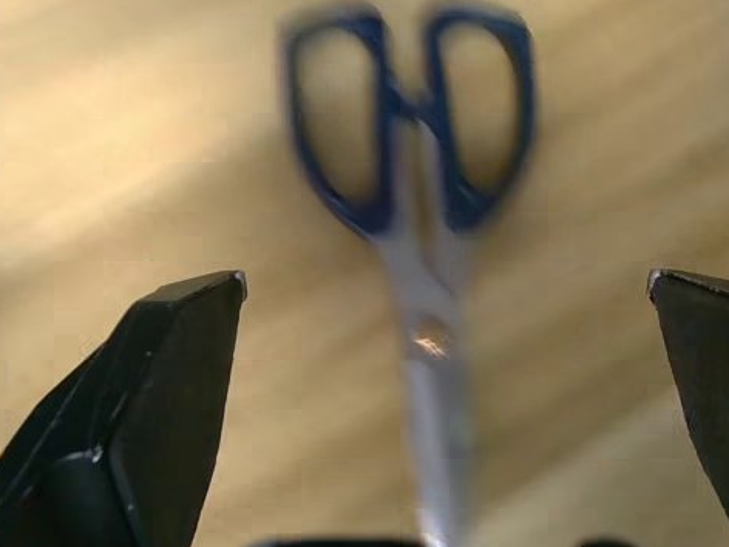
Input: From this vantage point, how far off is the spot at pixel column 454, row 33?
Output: ~7.7 inches
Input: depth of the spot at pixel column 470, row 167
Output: ~7.3 inches
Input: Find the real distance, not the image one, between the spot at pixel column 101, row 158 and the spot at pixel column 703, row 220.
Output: ~7.3 inches
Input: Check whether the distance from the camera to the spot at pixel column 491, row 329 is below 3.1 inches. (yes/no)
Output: no
